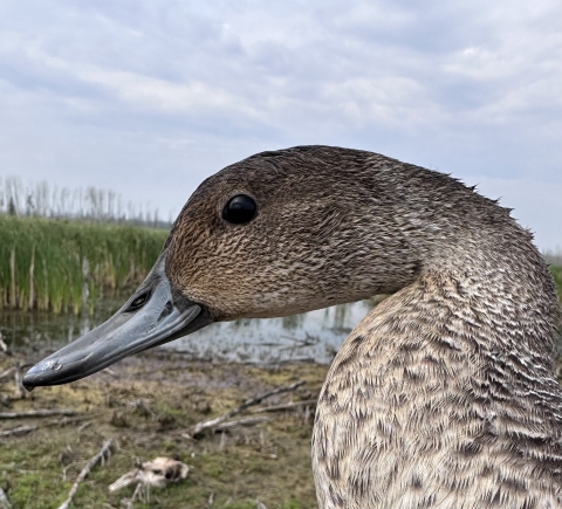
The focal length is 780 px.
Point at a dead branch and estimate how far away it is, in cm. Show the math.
Pixel: (241, 408)
Edges: (191, 432), (303, 380)
Size in the image = √((303 − 191)² + (432 − 380)²) = 123 px
True size ≈ 40.0 cm
Depth = focal length × true size ÷ size in the image = 780 × 40.0 ÷ 123 = 253.7 cm
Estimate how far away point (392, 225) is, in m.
1.25
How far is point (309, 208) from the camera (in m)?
1.26
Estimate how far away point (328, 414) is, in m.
1.11
